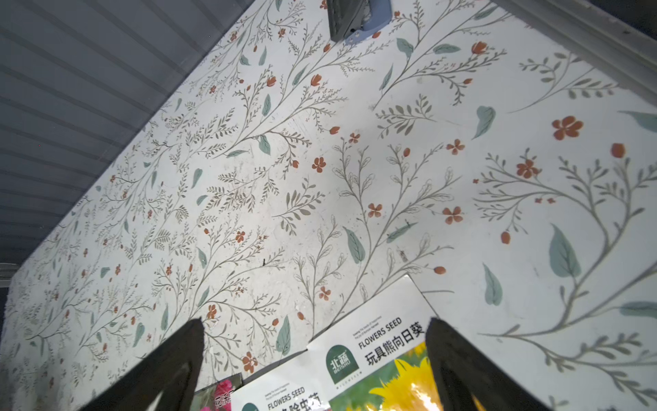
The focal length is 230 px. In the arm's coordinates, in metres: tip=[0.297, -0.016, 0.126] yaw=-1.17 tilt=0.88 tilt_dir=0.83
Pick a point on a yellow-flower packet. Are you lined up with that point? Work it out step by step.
Yellow-flower packet: pixel (383, 355)
Going straight down, the gripper lands at: (381, 306)
Error right in the image ≈ -0.001 m
Error up in the image ≈ -0.034 m
Image right, in the arm's axes = (cos(yaw), sin(yaw)) = (cos(-1.17), sin(-1.17)) = (0.390, -0.921)
Image up, in the arm's axes = (-sin(yaw), cos(yaw)) = (0.921, 0.390)
Move = error right × image right + error up × image up = -0.001 × (0.390, -0.921) + (-0.034) × (0.921, 0.390) = (-0.032, -0.012) m
New position = tip + move = (0.297, -0.016) + (-0.032, -0.012) = (0.265, -0.028) m
Distance to move = √((-0.032)² + (-0.012)²) = 0.034 m
Lined up (within 0.02 m)? 0.034 ≥ 0.02, so no
